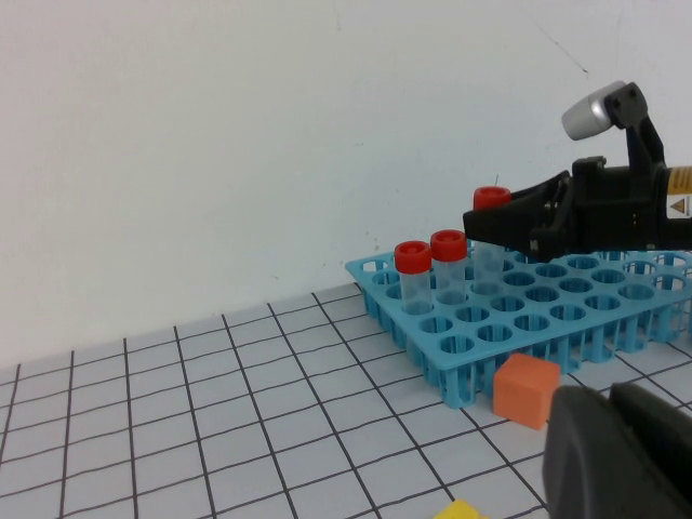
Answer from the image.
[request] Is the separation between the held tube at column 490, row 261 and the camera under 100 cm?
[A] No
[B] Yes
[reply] B
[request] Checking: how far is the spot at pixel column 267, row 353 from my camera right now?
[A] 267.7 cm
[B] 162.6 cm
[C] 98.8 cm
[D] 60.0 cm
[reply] D
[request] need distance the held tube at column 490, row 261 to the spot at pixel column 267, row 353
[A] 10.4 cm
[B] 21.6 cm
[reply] B
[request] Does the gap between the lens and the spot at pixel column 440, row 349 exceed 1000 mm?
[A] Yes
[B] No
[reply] B
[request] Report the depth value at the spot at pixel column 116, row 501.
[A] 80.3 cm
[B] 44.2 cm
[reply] B
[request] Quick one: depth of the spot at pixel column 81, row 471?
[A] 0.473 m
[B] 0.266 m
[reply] A
